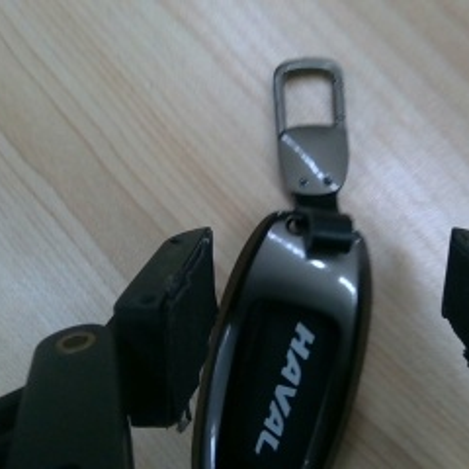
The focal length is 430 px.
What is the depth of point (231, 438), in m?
0.110
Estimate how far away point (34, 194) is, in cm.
13.4
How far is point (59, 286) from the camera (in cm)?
13.2
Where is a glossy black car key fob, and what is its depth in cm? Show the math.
Pixel: (282, 370)
Edge pixels: (239, 258), (370, 289)
Size in pixels = sqrt((370 - 239)^2 + (289 - 258)^2) = 135 px
Physical size: about 3.6 cm
Depth = focal length * physical size / size in pixels = 430 * 3.6 / 135 = 11.5 cm
